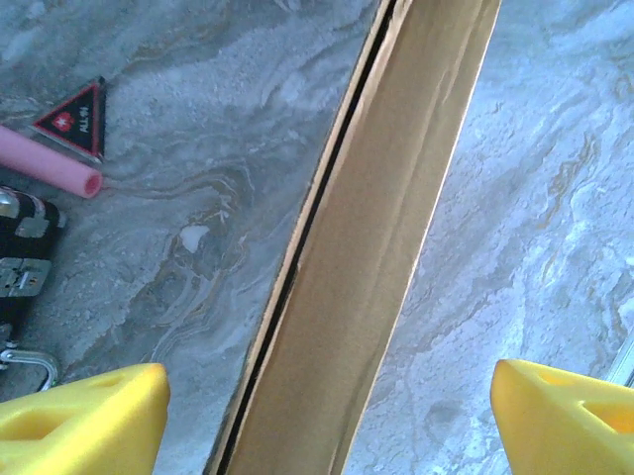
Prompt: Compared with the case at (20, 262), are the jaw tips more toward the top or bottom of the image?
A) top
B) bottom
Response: B

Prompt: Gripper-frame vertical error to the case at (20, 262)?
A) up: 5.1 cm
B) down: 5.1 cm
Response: B

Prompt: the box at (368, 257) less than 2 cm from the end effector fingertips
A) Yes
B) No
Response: B

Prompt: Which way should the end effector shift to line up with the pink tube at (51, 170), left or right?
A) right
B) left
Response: B

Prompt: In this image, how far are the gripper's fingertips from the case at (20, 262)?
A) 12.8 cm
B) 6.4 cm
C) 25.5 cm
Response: C

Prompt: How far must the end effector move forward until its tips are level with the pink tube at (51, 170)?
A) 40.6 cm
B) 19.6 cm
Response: B

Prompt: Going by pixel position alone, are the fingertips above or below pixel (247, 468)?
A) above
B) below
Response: A

